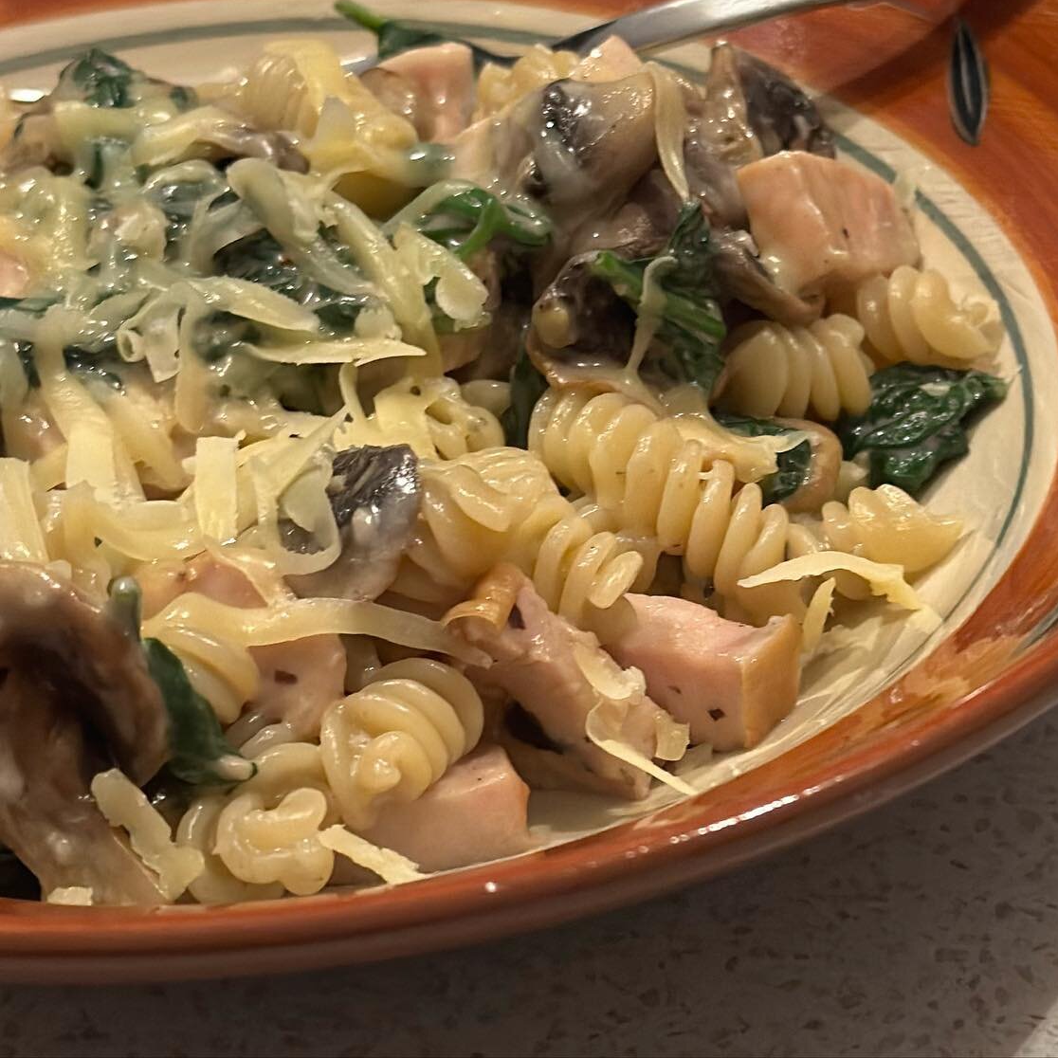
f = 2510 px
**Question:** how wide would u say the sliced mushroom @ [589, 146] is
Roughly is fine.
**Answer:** 2 cm.

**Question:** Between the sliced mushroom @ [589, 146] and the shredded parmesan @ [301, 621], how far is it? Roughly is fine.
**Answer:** 8 cm.

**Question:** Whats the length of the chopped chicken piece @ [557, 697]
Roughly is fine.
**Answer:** 3 cm.

